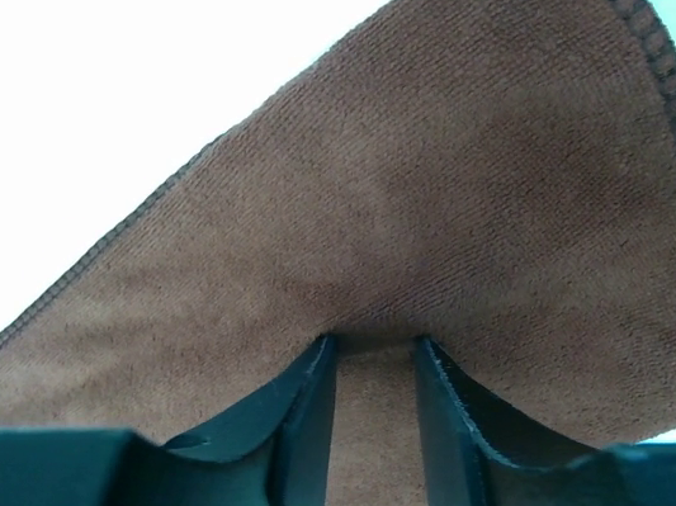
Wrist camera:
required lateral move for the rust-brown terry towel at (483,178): right
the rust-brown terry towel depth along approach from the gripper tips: 1.3 cm
